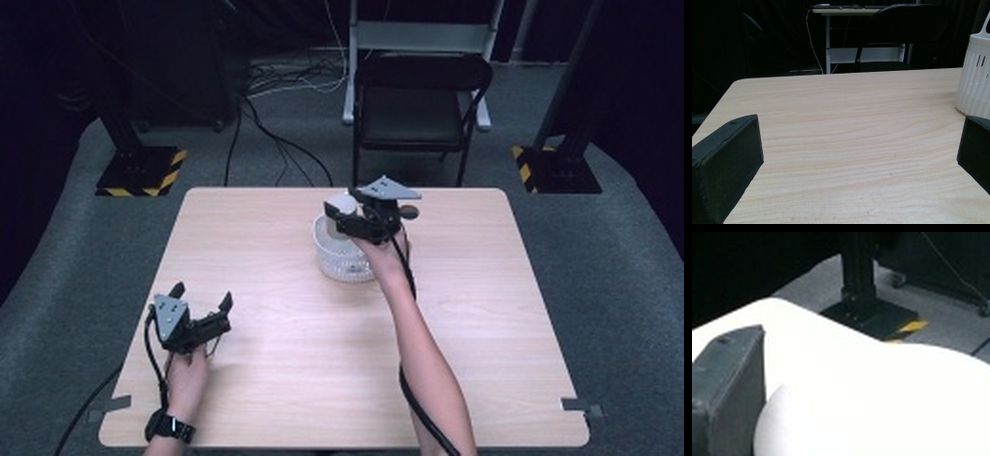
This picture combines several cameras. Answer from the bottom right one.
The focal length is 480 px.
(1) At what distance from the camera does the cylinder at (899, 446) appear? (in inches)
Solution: approximately 2.9 in
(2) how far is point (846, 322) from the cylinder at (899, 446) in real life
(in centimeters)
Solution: approximately 158.6 cm
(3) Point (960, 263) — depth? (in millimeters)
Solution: approximately 1650 mm
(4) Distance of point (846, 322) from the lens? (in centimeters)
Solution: approximately 165.7 cm
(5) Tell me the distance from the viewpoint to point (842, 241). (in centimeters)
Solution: approximately 156.5 cm
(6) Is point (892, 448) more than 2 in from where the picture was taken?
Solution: yes
